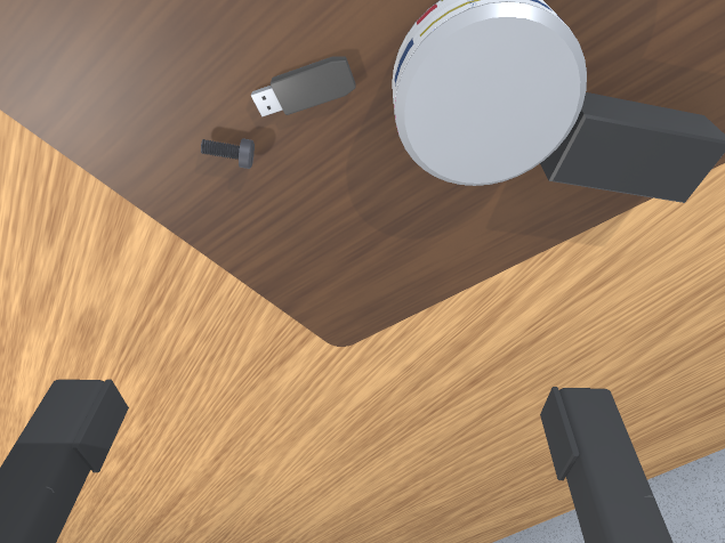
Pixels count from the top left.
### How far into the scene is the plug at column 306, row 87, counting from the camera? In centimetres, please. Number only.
23.2

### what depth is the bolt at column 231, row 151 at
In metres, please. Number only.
0.252

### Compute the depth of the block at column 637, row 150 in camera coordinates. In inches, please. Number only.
9.0

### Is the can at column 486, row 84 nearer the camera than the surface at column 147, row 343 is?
yes

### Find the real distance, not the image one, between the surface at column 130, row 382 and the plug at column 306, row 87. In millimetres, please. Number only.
323

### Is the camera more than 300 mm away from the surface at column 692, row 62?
no

